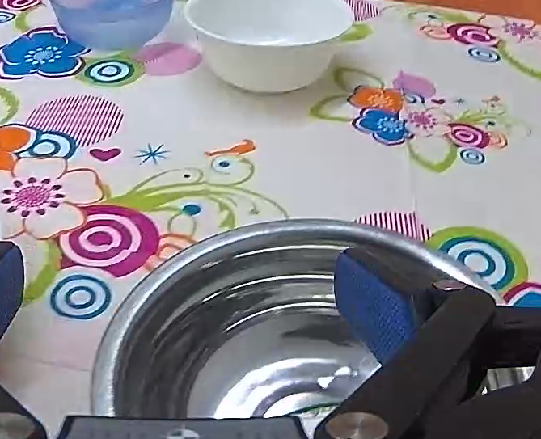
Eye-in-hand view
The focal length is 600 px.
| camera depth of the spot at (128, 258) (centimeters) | 28.1 |
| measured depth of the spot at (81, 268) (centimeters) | 27.3 |
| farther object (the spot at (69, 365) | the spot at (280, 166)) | spot at (280, 166) |
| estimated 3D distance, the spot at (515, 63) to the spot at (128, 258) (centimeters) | 34.9 |
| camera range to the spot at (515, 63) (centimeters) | 45.5 |
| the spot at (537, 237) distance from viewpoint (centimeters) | 30.3 |
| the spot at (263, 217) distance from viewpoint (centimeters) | 30.8 |
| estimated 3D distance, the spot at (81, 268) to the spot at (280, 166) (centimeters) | 12.7 |
